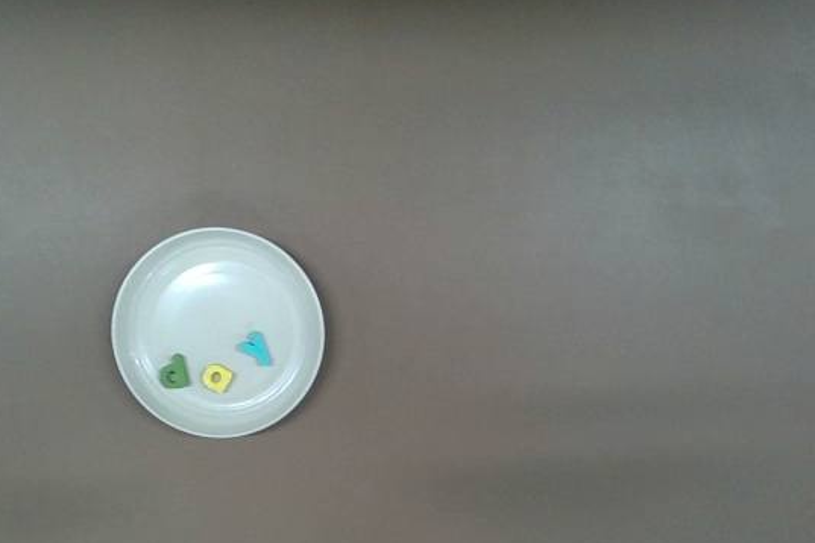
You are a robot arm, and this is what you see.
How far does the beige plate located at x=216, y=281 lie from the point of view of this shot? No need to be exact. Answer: 57 centimetres
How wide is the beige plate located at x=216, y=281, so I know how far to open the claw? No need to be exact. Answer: 20 centimetres
